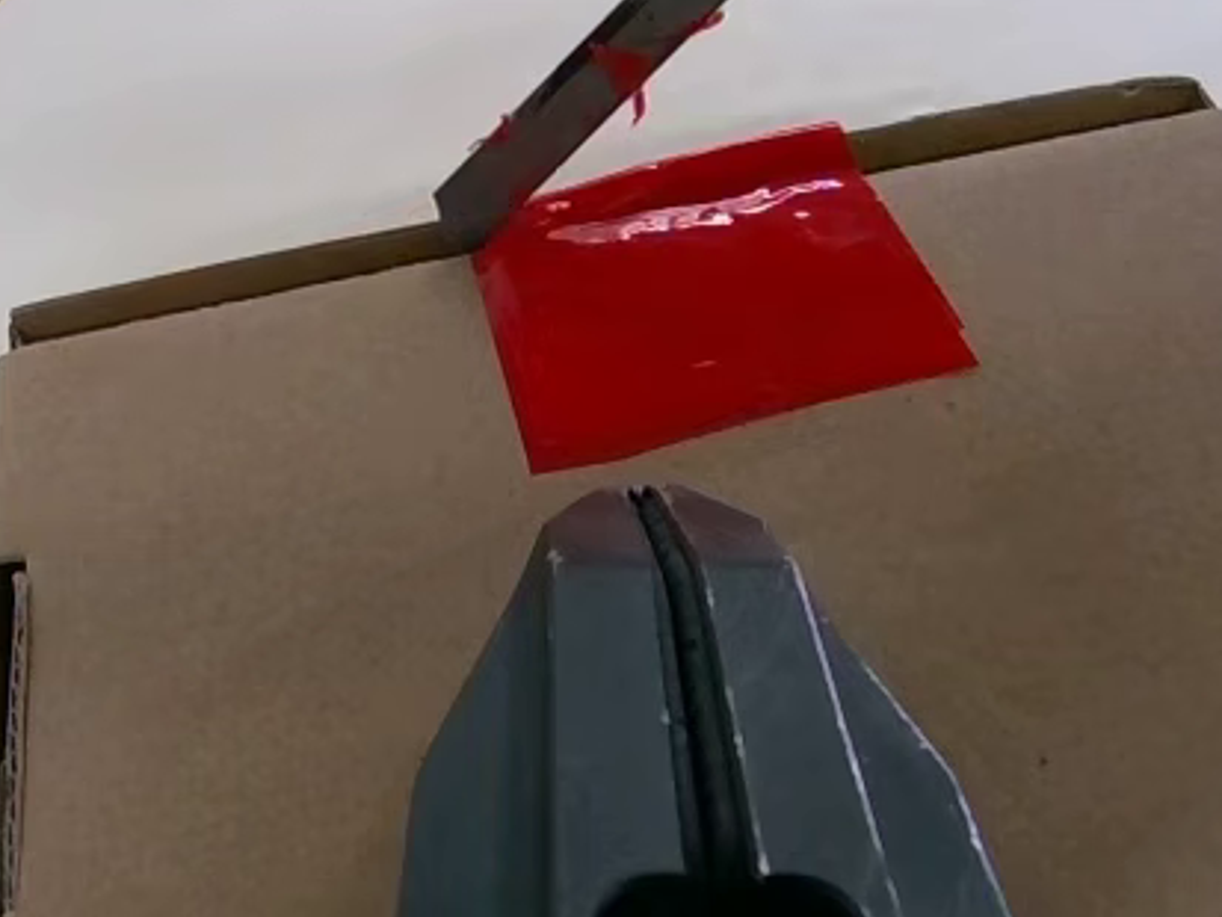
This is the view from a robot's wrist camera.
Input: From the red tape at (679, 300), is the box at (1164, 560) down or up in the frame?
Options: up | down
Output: down
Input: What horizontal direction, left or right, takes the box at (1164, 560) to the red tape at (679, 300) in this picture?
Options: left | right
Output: left
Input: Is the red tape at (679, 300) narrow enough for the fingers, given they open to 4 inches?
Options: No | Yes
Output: Yes
